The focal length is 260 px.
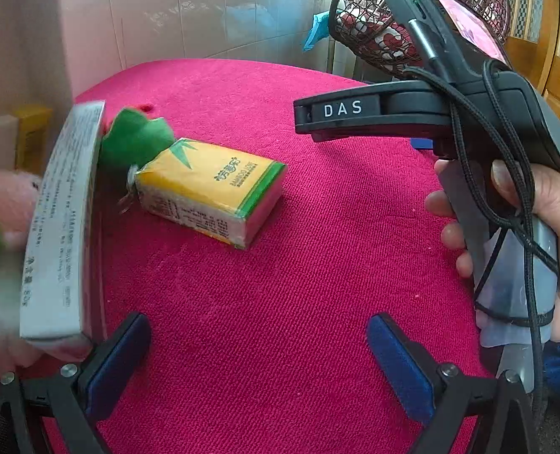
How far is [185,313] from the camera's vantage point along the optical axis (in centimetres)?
10.9

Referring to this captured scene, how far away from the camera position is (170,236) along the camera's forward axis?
137 millimetres

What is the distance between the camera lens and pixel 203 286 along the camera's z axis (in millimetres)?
119

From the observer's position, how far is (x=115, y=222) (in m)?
0.14

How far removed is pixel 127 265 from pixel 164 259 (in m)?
0.02

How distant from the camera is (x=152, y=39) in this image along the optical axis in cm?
38.2

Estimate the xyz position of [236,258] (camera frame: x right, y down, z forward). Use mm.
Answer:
(-22, 16, 132)

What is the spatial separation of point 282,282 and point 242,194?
48 mm

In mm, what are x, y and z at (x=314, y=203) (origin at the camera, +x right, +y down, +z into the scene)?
(22, -15, 162)

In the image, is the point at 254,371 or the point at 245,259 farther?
the point at 245,259

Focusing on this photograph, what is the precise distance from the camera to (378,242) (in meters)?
0.14

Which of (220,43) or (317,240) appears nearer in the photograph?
(317,240)

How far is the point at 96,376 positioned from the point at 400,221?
17.7 centimetres

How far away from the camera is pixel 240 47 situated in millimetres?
656

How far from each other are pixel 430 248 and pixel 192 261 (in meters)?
0.14

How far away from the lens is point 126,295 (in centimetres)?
11.0

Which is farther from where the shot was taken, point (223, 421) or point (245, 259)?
point (245, 259)

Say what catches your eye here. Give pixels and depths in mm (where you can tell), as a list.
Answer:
- yellow tissue pack (211, 190): 125 mm
- grey box (64, 225)
- pink cloth (282, 292): 121 mm
